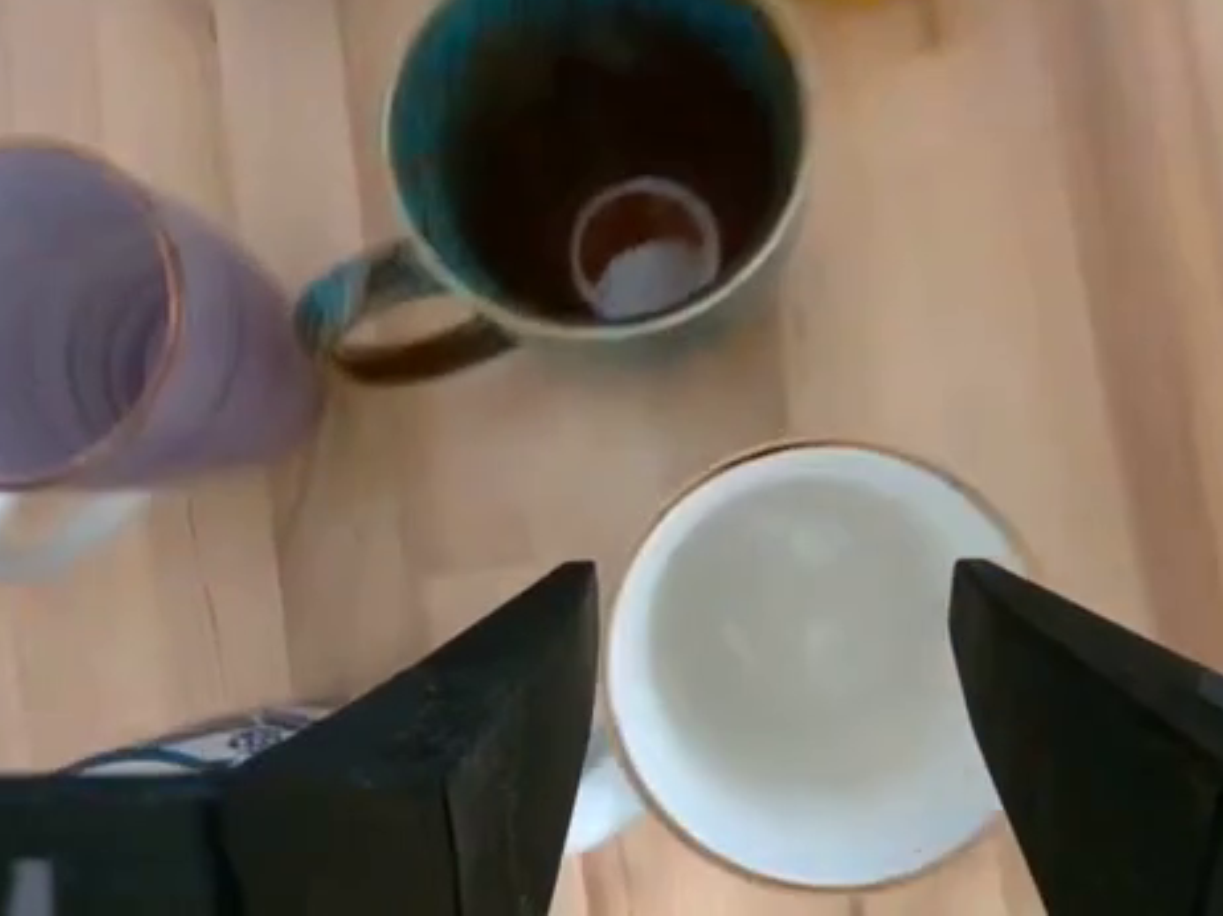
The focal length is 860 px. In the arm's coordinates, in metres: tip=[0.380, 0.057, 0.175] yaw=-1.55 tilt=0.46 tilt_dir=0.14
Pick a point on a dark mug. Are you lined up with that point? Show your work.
Dark mug: at (599, 178)
Going straight down, the gripper lands at: (772, 566)
Gap right in the image ≈ -0.054 m
Gap up in the image ≈ 0.122 m
Image right, in the arm's axes = (cos(yaw), sin(yaw)) = (cos(-1.55), sin(-1.55)) = (0.021, -1.000)
Image up, in the arm's axes = (-sin(yaw), cos(yaw)) = (1.000, 0.021)
Move = gap right × image right + gap up × image up = -0.054 × (0.021, -1.000) + 0.122 × (1.000, 0.021) = (0.121, 0.057) m
New position = tip + move = (0.380, 0.057) + (0.121, 0.057) = (0.501, 0.114) m
Length of the move = √(0.121² + 0.057²) = 0.134 m
Lined up (within 0.02 m)? 0.134 ≥ 0.02, so no
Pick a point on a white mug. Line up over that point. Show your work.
White mug: at (787, 657)
Going straight down, the gripper lands at: (772, 566)
Gap right in the image ≈ 0.003 m
Gap up in the image ≈ -0.018 m
Image right, in the arm's axes = (cos(yaw), sin(yaw)) = (cos(-1.55), sin(-1.55)) = (0.021, -1.000)
Image up, in the arm's axes = (-sin(yaw), cos(yaw)) = (1.000, 0.021)
Move = gap right × image right + gap up × image up = 0.003 × (0.021, -1.000) + (-0.018) × (1.000, 0.021) = (-0.018, -0.003) m
New position = tip + move = (0.380, 0.057) + (-0.018, -0.003) = (0.362, 0.054) m
Length of the move = √((-0.018)² + (-0.003)²) = 0.018 m
Already lined up (within 0.02 m)? 0.018 < 0.02, so yes
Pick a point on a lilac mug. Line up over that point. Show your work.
Lilac mug: at (46, 321)
Going straight down, the gripper lands at: (772, 566)
Gap right in the image ≈ -0.212 m
Gap up in the image ≈ 0.068 m
Image right, in the arm's axes = (cos(yaw), sin(yaw)) = (cos(-1.55), sin(-1.55)) = (0.021, -1.000)
Image up, in the arm's axes = (-sin(yaw), cos(yaw)) = (1.000, 0.021)
Move = gap right × image right + gap up × image up = -0.212 × (0.021, -1.000) + 0.068 × (1.000, 0.021) = (0.064, 0.213) m
New position = tip + move = (0.380, 0.057) + (0.064, 0.213) = (0.444, 0.270) m
Length of the move = √(0.064² + 0.213²) = 0.222 m
Already lined up (within 0.02 m)? 0.222 ≥ 0.02, so no
